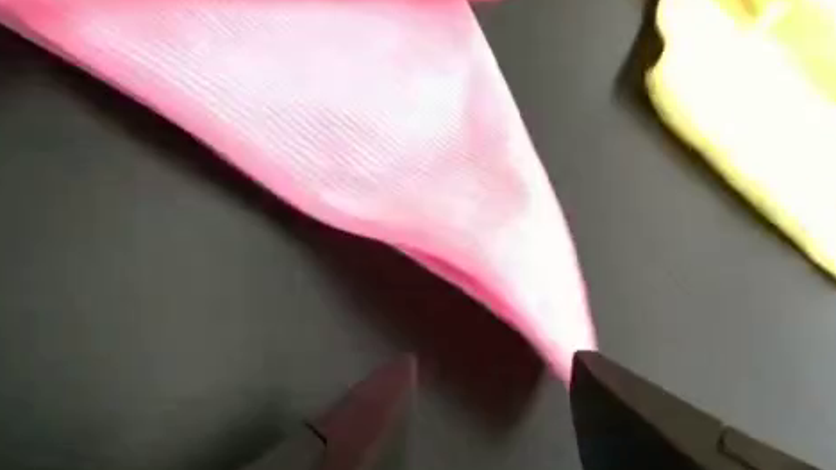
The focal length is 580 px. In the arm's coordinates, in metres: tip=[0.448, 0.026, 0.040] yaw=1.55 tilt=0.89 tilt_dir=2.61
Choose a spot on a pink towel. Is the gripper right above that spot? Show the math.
Pink towel: pixel (309, 56)
Where the gripper would land: (387, 407)
Offset right in the image ~ -0.032 m
Offset up in the image ~ 0.087 m
Image right, in the arm's axes = (cos(yaw), sin(yaw)) = (cos(1.55), sin(1.55)) = (0.021, 1.000)
Image up, in the arm's axes = (-sin(yaw), cos(yaw)) = (-1.000, 0.021)
Move = offset right * image right + offset up * image up = -0.032 * (0.021, 1.000) + 0.087 * (-1.000, 0.021) = (-0.088, -0.030) m
Target = tip + move = (0.448, 0.026) + (-0.088, -0.030) = (0.360, -0.004) m
Distance to move = sqrt((-0.088)**2 + (-0.030)**2) = 0.093 m
Lined up (within 0.02 m)? 0.093 >= 0.02, so no
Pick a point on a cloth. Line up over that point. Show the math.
Cloth: pixel (788, 88)
Where the gripper would land: (387, 407)
Offset right in the image ~ 0.245 m
Offset up in the image ~ 0.202 m
Image right, in the arm's axes = (cos(yaw), sin(yaw)) = (cos(1.55), sin(1.55)) = (0.021, 1.000)
Image up, in the arm's axes = (-sin(yaw), cos(yaw)) = (-1.000, 0.021)
Move = offset right * image right + offset up * image up = 0.245 * (0.021, 1.000) + 0.202 * (-1.000, 0.021) = (-0.197, 0.249) m
Target = tip + move = (0.448, 0.026) + (-0.197, 0.249) = (0.251, 0.275) m
Distance to move = sqrt((-0.197)**2 + 0.249**2) = 0.318 m
Already lined up (within 0.02 m)? 0.318 >= 0.02, so no
